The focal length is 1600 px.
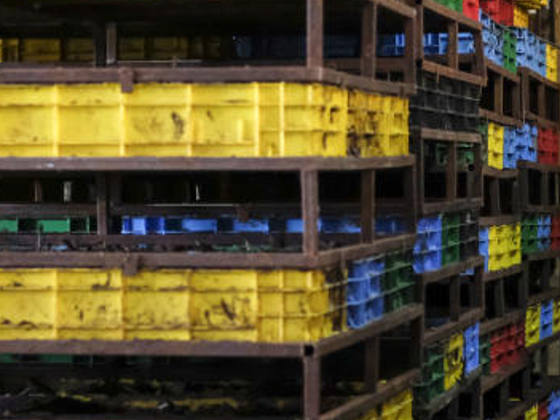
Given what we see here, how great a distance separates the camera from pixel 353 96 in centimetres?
495

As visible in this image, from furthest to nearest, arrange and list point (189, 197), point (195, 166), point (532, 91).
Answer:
point (532, 91) → point (189, 197) → point (195, 166)

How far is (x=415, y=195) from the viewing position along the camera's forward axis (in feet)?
19.2

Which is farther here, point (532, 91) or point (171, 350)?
point (532, 91)

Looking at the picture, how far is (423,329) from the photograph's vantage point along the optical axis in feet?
18.9

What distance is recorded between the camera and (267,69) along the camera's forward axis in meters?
4.57

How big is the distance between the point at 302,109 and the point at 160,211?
188cm

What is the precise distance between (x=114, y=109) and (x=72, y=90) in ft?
0.43

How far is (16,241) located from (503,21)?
3251 millimetres

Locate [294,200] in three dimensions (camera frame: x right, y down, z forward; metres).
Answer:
(0.06, -0.04, 6.56)

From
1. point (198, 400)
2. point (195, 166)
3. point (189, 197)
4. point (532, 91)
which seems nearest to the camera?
point (195, 166)

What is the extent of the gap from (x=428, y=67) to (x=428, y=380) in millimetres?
1216

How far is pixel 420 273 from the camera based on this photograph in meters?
5.87

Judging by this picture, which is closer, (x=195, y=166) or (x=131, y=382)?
(x=195, y=166)

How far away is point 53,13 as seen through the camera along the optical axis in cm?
574

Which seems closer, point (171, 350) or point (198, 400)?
point (171, 350)

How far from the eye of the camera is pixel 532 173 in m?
8.82

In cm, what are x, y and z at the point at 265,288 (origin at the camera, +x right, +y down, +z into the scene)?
(-4, 22, 458)

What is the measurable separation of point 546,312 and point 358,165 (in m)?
4.11

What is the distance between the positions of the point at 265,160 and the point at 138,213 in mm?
1897

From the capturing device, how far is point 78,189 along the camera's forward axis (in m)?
7.49

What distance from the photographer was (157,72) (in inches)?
183

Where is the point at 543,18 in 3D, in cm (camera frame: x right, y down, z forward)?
(160, -117, 968)
